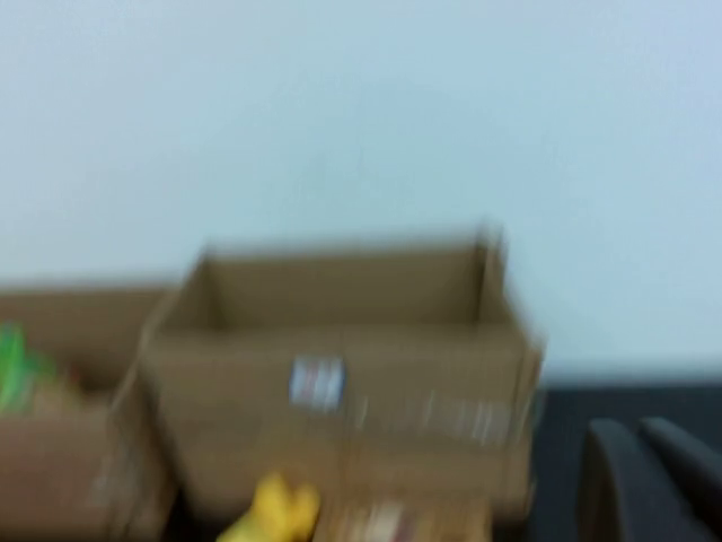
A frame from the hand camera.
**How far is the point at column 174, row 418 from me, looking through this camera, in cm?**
53.0 cm

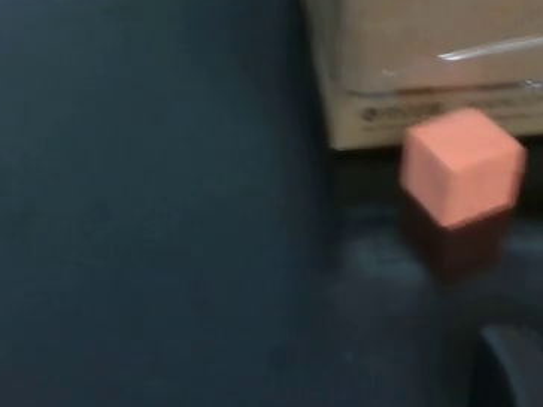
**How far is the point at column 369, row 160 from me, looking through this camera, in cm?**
46.7 cm

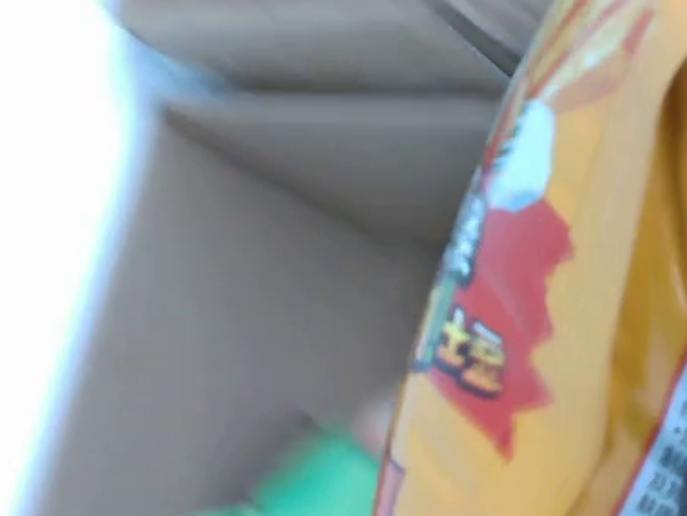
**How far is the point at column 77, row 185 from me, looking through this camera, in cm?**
45.3 cm

